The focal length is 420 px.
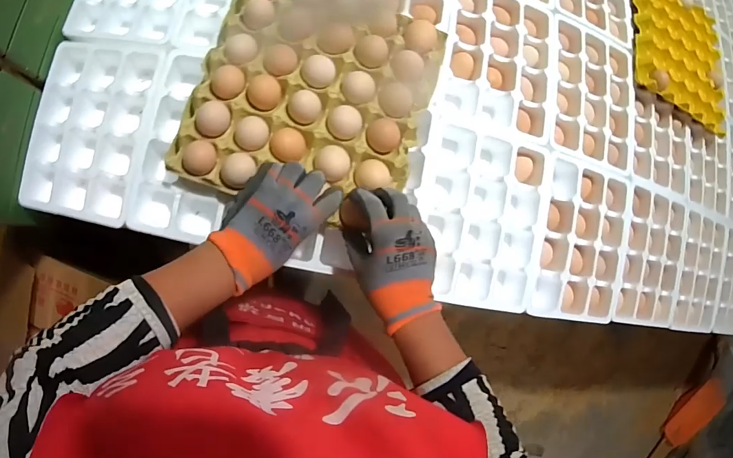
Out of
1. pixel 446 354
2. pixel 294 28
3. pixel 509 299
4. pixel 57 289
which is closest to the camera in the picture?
pixel 446 354

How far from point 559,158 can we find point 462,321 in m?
0.880

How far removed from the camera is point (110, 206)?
49.3cm

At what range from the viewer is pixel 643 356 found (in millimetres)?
1746

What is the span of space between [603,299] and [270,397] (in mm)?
580

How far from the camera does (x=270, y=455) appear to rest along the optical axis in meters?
0.196

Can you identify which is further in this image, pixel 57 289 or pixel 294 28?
pixel 57 289

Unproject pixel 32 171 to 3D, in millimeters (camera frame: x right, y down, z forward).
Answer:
(-459, -77, 445)

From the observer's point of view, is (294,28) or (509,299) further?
(509,299)

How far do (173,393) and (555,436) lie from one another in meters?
1.806

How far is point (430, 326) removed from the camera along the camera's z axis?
1.397 feet

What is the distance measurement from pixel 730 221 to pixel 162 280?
1095mm

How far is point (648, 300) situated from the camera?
64.0cm

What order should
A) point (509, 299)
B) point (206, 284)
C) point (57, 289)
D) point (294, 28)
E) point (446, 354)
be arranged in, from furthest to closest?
point (57, 289) → point (509, 299) → point (294, 28) → point (446, 354) → point (206, 284)

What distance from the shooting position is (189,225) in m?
0.540

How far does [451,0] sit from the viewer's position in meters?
0.550

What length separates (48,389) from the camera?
0.750ft

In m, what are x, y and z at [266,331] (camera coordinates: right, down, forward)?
(-0.101, 0.106, 0.416)

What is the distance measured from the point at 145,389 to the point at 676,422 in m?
2.730

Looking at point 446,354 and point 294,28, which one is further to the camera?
point 294,28

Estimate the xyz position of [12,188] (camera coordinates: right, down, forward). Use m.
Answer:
(-0.480, -0.052, 0.425)

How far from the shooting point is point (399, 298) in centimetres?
42.4

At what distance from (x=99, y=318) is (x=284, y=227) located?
0.188 metres
